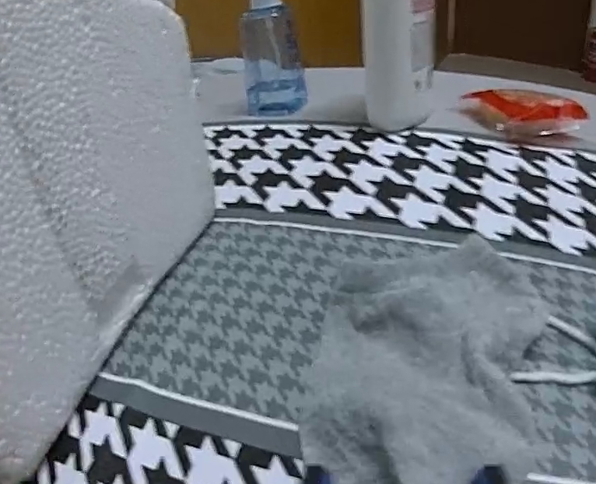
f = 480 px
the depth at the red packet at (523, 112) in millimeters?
279 mm
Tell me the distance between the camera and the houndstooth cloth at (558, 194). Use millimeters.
232 mm
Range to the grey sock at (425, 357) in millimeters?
141 mm
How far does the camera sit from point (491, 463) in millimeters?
109 mm
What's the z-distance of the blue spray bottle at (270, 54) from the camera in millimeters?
355 mm
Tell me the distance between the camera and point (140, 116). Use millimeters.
182 mm
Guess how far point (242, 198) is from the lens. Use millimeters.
266 mm
